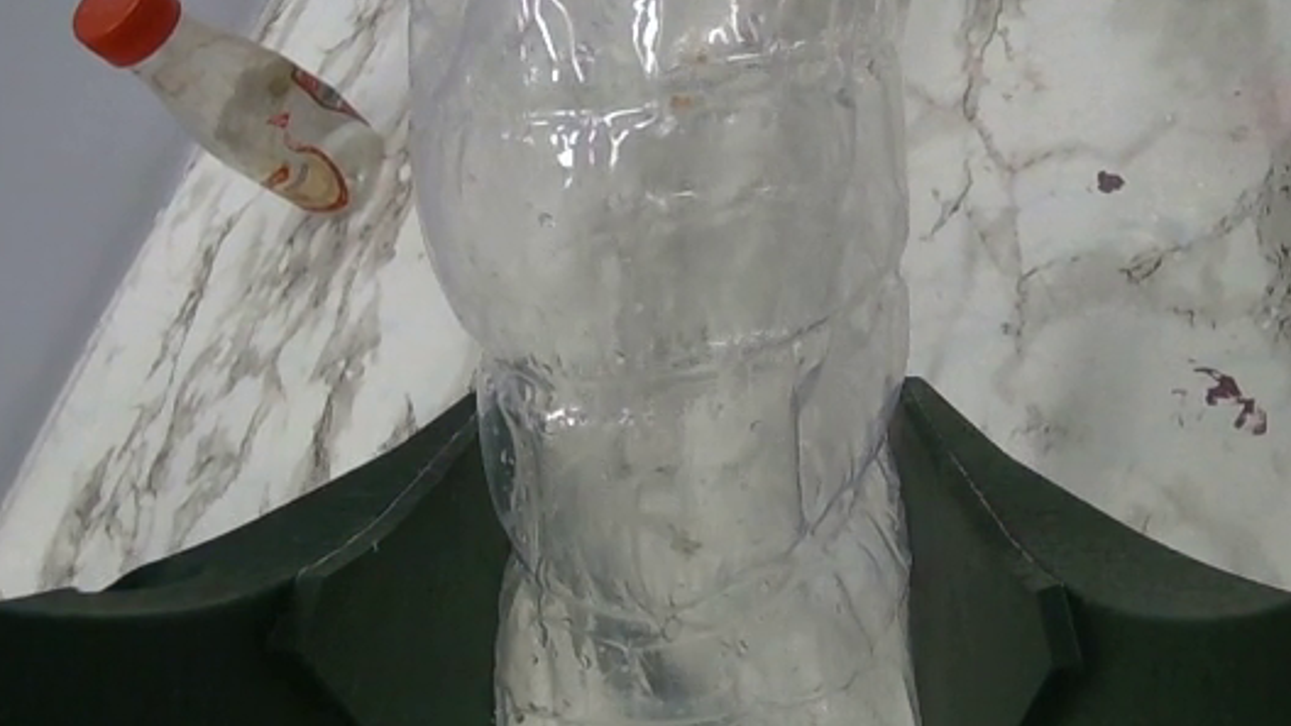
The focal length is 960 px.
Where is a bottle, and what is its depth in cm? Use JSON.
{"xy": [272, 121], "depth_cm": 47.0}
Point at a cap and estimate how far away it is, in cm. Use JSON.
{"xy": [125, 15], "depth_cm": 39.5}
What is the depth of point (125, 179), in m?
0.61
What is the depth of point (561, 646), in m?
0.12
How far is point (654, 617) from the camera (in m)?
0.12
